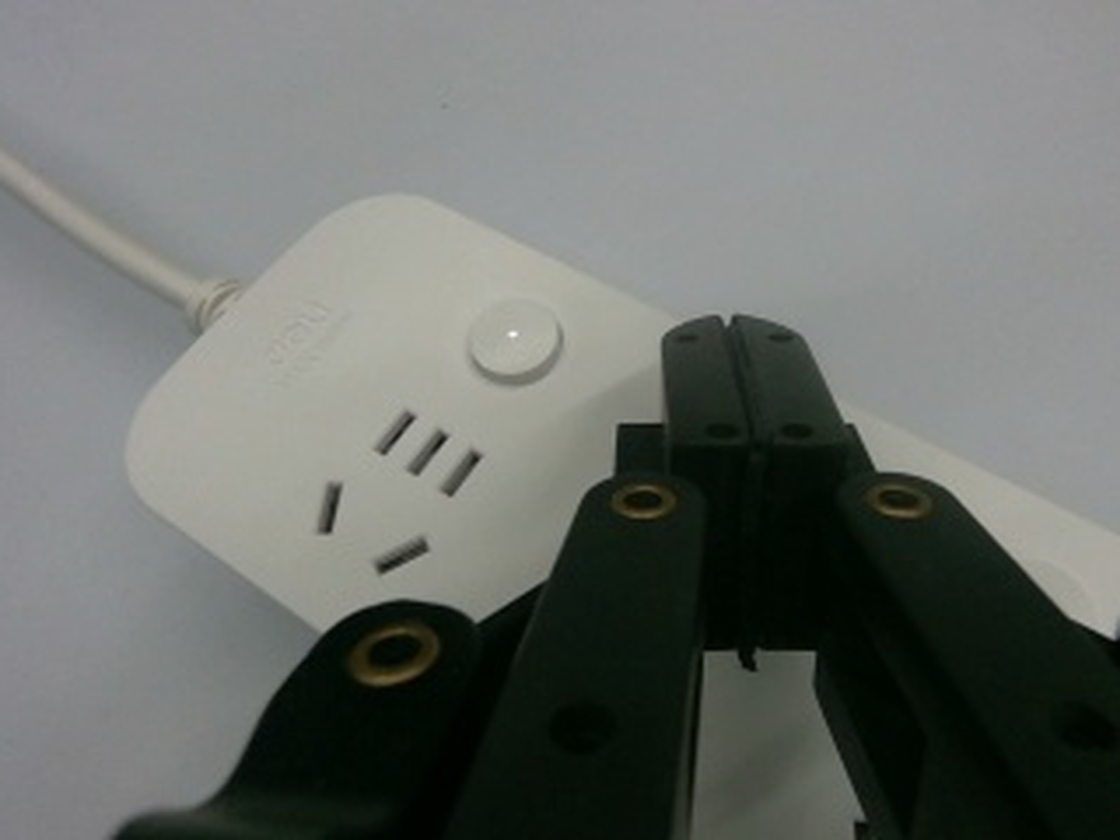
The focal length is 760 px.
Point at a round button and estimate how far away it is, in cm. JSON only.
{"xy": [516, 341], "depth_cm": 11.7}
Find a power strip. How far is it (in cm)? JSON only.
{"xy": [334, 400], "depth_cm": 11.5}
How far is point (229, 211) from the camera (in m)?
0.178
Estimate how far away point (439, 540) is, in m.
0.105
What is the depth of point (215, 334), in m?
0.122
